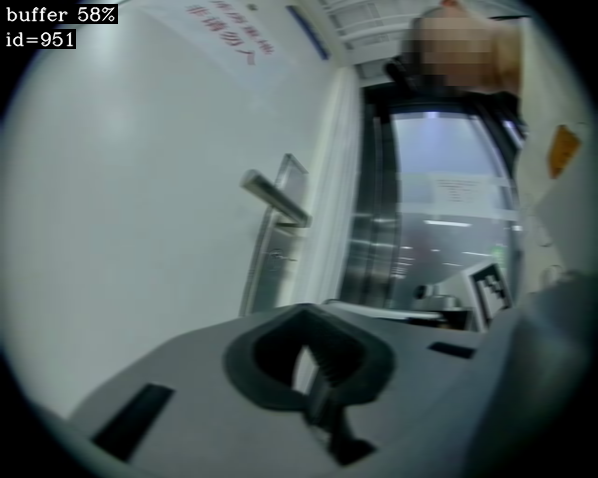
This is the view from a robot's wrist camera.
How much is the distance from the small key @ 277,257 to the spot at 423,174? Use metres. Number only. 0.833
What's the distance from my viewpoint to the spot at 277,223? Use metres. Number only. 0.242
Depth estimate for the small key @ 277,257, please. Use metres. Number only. 0.254
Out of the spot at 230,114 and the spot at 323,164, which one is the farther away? spot at 323,164
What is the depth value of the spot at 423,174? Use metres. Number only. 0.558
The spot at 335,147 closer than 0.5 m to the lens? yes
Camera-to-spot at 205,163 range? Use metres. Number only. 0.145
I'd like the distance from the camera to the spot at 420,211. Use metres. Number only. 0.534
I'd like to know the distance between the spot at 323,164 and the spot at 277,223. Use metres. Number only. 0.205
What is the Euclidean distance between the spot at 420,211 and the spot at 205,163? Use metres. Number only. 0.777
